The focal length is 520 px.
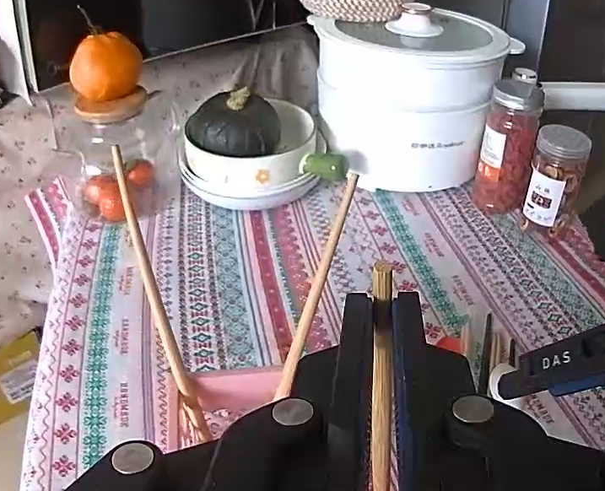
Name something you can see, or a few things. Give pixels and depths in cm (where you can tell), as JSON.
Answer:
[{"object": "glass jar", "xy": [107, 157]}, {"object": "pale wooden chopstick", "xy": [380, 408]}, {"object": "green squash", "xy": [234, 131], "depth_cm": 54.5}, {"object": "pink holder", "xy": [237, 382], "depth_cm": 29.5}, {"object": "white pot", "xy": [413, 105], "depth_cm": 52.6}]

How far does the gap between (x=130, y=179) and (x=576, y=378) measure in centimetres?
53.0

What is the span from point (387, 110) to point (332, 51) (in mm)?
93

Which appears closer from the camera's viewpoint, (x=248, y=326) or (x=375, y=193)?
(x=248, y=326)

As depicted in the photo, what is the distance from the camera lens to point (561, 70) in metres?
0.799

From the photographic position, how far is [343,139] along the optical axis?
1.961ft

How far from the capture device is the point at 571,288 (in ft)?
1.564

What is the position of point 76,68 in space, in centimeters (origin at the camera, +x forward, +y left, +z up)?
(49.2, 24.7, 17.7)

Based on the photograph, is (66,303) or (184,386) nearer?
(184,386)

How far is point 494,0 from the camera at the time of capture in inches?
28.46

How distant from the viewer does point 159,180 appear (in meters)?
0.627

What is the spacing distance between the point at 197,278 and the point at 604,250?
0.365 m

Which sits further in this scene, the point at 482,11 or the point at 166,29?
the point at 482,11

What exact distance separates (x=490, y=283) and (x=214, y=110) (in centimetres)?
34.7

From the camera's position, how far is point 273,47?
0.824m

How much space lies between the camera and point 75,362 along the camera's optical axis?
40.9 cm

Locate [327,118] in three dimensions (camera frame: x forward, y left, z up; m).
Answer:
(0.606, -0.029, 0.151)

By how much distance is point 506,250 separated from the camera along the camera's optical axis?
529mm
